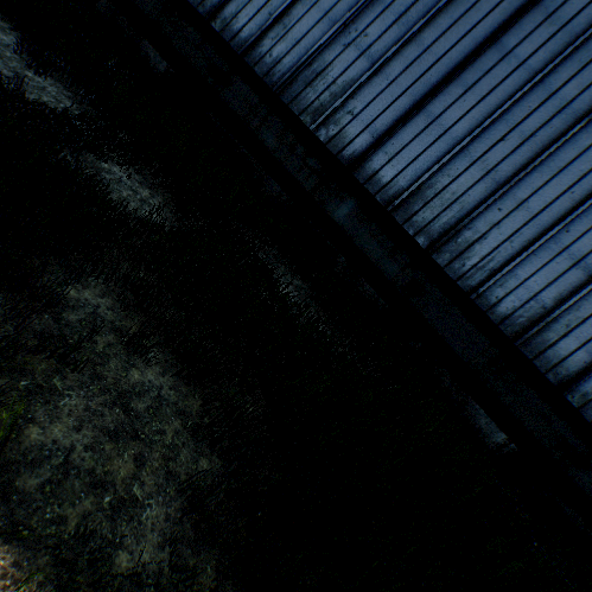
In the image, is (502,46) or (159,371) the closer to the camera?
(159,371)

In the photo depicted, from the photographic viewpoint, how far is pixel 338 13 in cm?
944

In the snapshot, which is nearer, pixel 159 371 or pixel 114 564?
pixel 114 564

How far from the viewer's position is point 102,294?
3.73m

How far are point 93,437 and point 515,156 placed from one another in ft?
33.6

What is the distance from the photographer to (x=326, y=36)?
30.8 ft

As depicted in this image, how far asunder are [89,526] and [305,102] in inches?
390

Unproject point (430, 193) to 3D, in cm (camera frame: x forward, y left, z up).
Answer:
(946, -326, 256)

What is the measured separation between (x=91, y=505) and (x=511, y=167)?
33.8 feet

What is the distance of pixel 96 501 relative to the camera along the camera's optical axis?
255 cm

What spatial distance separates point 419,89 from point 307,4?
147 inches

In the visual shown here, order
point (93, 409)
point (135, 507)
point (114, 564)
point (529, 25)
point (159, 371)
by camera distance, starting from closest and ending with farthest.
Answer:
point (114, 564) → point (135, 507) → point (93, 409) → point (159, 371) → point (529, 25)

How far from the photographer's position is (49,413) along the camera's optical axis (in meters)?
2.65

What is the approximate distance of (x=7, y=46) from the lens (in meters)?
5.50

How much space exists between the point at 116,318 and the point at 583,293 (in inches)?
389

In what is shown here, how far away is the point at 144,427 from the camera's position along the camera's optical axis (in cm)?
316

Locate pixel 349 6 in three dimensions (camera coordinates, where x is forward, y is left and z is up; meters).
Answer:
(9.40, -1.34, 7.49)

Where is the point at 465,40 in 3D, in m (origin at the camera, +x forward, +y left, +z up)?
(9.13, -4.09, 6.24)

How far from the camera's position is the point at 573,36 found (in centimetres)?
886

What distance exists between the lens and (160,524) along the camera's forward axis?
2776mm

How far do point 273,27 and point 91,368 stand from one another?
33.6 ft

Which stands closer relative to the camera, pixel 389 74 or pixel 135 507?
pixel 135 507

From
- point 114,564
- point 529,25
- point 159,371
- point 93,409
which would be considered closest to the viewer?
point 114,564
